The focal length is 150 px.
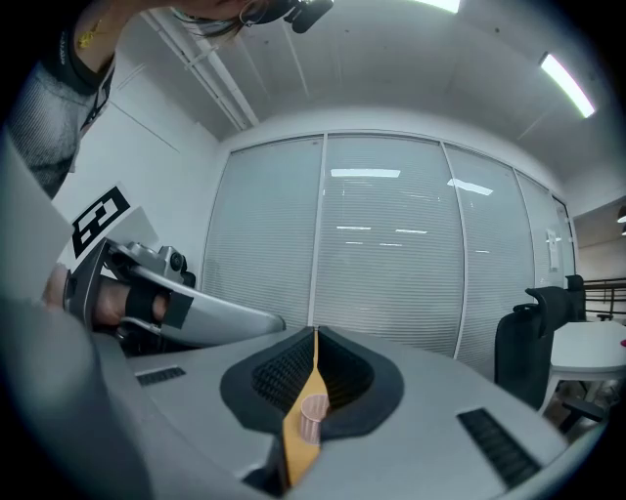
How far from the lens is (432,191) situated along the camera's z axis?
91.3 centimetres

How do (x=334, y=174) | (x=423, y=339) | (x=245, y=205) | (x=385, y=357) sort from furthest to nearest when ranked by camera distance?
1. (x=245, y=205)
2. (x=334, y=174)
3. (x=423, y=339)
4. (x=385, y=357)

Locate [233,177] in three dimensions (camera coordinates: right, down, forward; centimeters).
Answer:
(-83.1, -77.7, 131.9)

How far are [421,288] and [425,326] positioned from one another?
27.1cm

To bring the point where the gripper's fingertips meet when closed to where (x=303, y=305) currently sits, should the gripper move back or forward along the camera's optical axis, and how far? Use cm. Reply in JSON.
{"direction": "forward", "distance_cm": 87.9}

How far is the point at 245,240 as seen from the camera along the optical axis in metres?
1.159

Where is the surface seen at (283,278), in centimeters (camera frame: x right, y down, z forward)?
(-22.2, 19.1, 104.3)

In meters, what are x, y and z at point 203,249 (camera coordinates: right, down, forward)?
(-1.060, -0.028, 1.234)

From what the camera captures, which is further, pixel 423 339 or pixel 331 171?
pixel 331 171

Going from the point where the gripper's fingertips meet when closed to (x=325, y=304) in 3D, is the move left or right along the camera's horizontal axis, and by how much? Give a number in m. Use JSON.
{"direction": "right", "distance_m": 0.083}

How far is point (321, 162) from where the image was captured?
113.5cm

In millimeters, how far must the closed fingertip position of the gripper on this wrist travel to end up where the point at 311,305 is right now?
919

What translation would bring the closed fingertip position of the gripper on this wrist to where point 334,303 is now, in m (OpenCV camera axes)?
(0.142, 0.291, 0.855)

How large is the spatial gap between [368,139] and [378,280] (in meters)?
1.216

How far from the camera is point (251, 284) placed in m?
1.087

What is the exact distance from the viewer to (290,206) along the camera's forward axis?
1.123m

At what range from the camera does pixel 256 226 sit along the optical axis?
1157mm

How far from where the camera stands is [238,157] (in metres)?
1.360

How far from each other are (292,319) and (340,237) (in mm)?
669

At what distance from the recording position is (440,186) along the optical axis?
2.962 feet

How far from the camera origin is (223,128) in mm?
1465

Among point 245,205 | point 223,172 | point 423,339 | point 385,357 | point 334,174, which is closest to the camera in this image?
point 385,357

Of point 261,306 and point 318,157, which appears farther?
point 318,157

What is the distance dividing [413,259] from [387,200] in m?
0.454

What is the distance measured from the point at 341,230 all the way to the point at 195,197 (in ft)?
5.082

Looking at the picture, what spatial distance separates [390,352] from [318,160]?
136.8 centimetres

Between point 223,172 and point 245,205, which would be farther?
point 223,172
